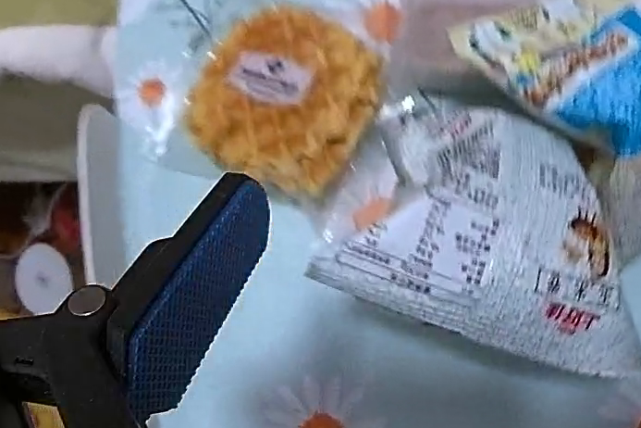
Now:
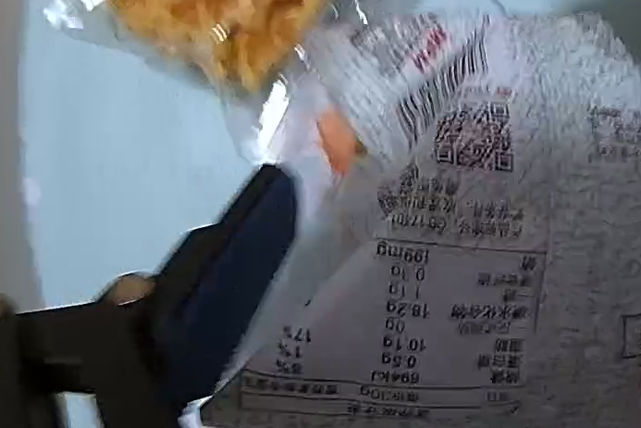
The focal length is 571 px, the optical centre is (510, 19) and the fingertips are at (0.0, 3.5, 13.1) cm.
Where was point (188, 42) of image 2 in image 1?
[270, 168]
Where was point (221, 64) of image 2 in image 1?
[294, 181]
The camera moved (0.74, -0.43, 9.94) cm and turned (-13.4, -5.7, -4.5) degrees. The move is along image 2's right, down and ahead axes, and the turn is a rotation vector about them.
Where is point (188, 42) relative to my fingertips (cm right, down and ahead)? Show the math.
Same point in image 1: (270, 168)
Lens distortion: significant, but it mostly cancels in the depth
Corrected for the turn = (270, 168) rotated by (13.4, 5.7, 4.5) degrees = (335, 13)
Shift in x = 335 − 188 = 147 px
Pixels from centre = 335 − 510 = -175 px
Depth = (focal length × move right − pixels from centre × move ahead) / shift = (571 × 0.74 − (-175) × 9.94) / 147 = (422.54 − (-1739.5)) / 147 = 2162.04 / 147 = 14.7 cm
Right of the camera ≈ -9.4 cm
Down from the camera ≈ 0.7 cm
Offset = (right, down, depth) − fingertips = (-9.4, 0.7, 14.7) − (0.0, 3.5, 13.1) = (-9.4, -2.8, 1.6) cm
Between the fingers? no
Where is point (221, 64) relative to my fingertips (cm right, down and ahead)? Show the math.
Same point in image 1: (294, 181)
Lens distortion: significant, but it mostly cancels in the depth
Corrected for the turn = (294, 181) rotated by (13.4, 5.7, 4.5) degrees = (357, 27)
Shift in x = 357 − 221 = 136 px
Pixels from centre = 357 − 510 = -153 px
Depth = (focal length × move right − pixels from centre × move ahead) / shift = (571 × 0.74 − (-153) × 9.94) / 136 = (422.54 − (-1520.82)) / 136 = 1943.36 / 136 = 14.3 cm
Right of the camera ≈ -8.0 cm
Down from the camera ≈ 1.2 cm
Offset = (right, down, depth) − fingertips = (-8.0, 1.2, 14.3) − (0.0, 3.5, 13.1) = (-8.0, -2.3, 1.2) cm
Between the fingers? no
